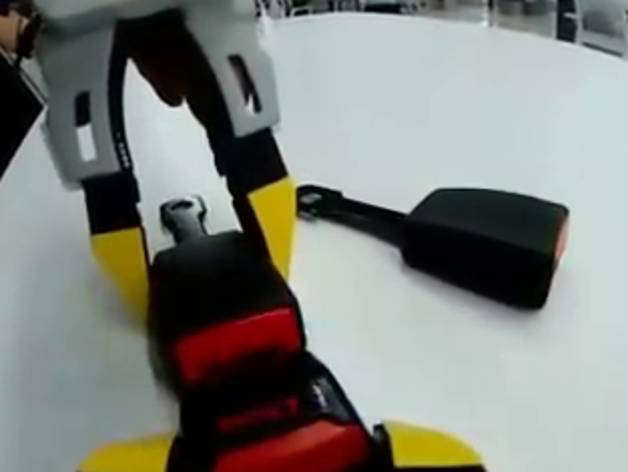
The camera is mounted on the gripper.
Query: Nearer to camera: pixel (x=432, y=27), or pixel (x=173, y=412)?
Result: Pixel (x=173, y=412).
Query: Which is further off, pixel (x=109, y=248) or pixel (x=299, y=79)?
Result: Pixel (x=299, y=79).
Query: Tell me the distance from the viewpoint to pixel (x=245, y=133). Report lengths in inches.
Result: 6.7 in.
Query: Say the depth of pixel (x=508, y=225). Report lengths in inches.
Result: 6.7 in.
Query: How far is pixel (x=508, y=225) away from pixel (x=109, y=248)? Report lengths in inches.
Result: 6.5 in.
Query: From the camera, how far is pixel (x=309, y=233)? Report lengths in inches.
Result: 9.0 in.
